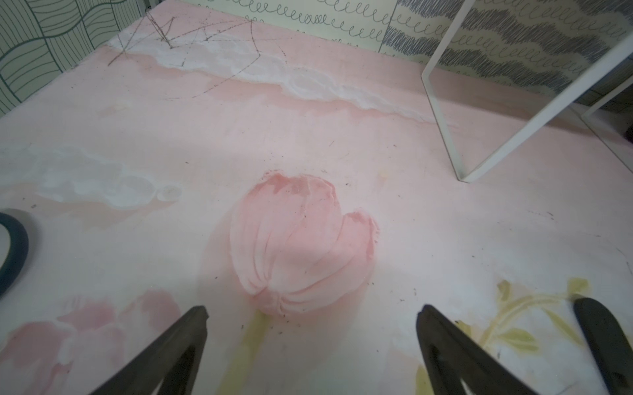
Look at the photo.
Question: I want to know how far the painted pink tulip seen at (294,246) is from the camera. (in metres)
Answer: Around 0.158 m.

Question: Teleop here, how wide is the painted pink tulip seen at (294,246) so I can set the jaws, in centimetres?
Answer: Around 10.0 cm.

